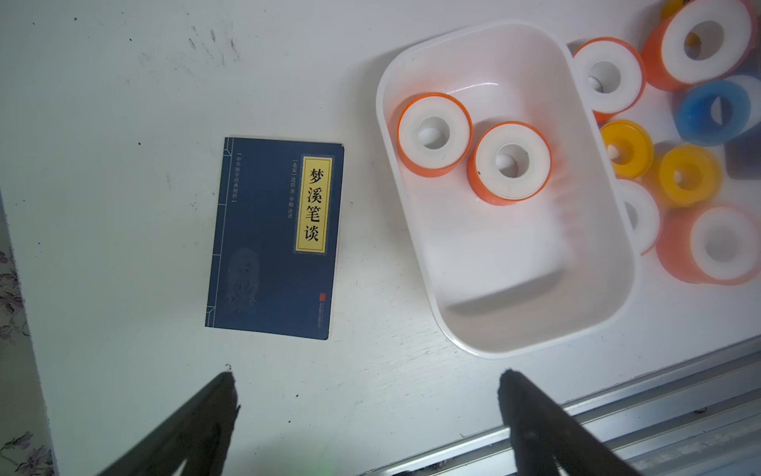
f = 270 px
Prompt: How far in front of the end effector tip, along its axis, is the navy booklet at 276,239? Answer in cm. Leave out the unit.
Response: 17.7

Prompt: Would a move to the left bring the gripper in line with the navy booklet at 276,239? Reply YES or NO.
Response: YES

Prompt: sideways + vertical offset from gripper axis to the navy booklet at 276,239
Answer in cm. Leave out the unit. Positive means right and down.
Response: [-10.1, 3.8]

